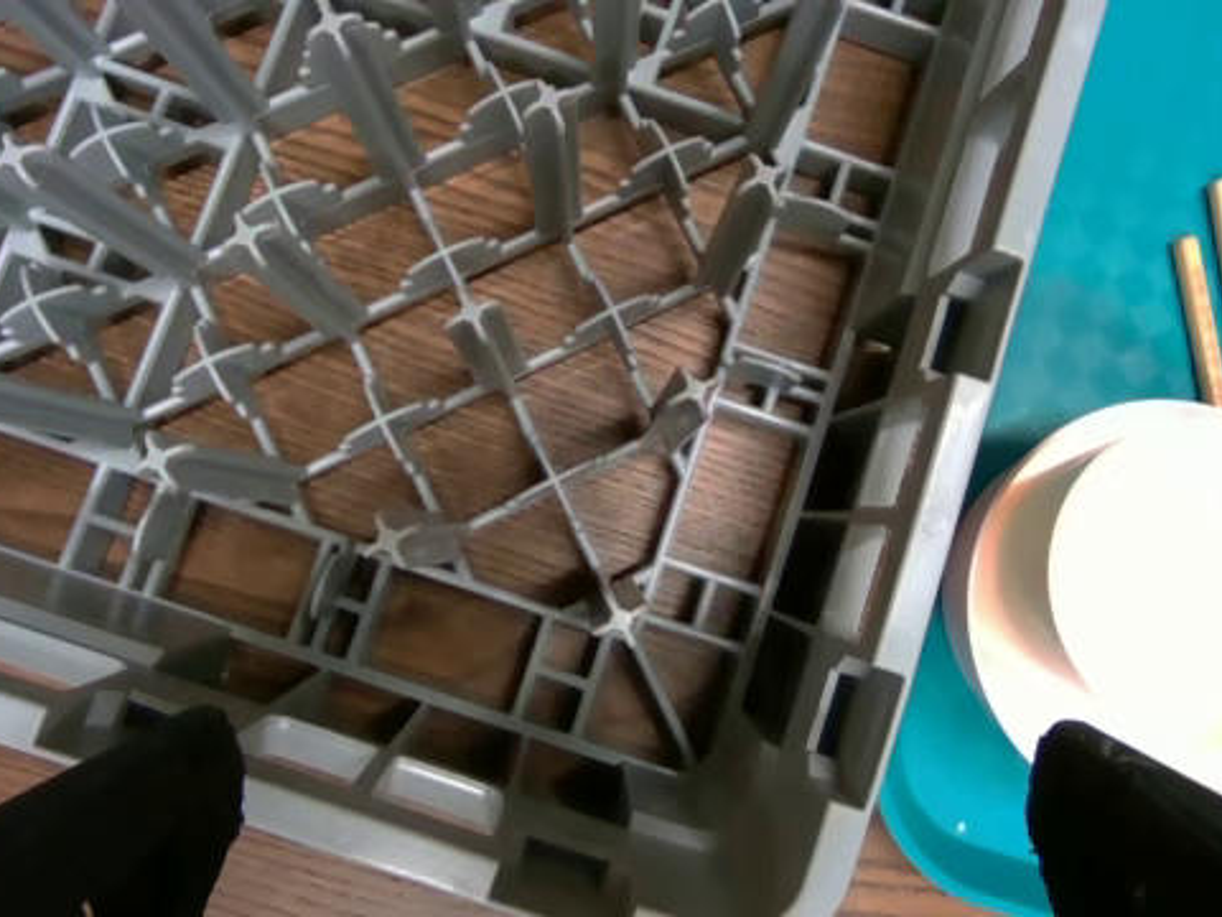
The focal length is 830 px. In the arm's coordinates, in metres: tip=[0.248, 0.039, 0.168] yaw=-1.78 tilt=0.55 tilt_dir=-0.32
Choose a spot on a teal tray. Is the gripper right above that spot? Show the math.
Teal tray: pixel (1177, 126)
Where the gripper would land: (597, 619)
Gap right in the image ≈ 0.202 m
Gap up in the image ≈ 0.174 m
Image right, in the arm's axes = (cos(yaw), sin(yaw)) = (cos(-1.78), sin(-1.78)) = (-0.208, -0.978)
Image up, in the arm's axes = (-sin(yaw), cos(yaw)) = (0.978, -0.208)
Move = gap right × image right + gap up × image up = 0.202 × (-0.208, -0.978) + 0.174 × (0.978, -0.208) = (0.128, -0.234) m
Goal = tip + move = (0.248, 0.039) + (0.128, -0.234) = (0.376, -0.195) m
Distance to move = √(0.128² + (-0.234)²) = 0.267 m
Lined up (within 0.02 m)? 0.267 ≥ 0.02, so no
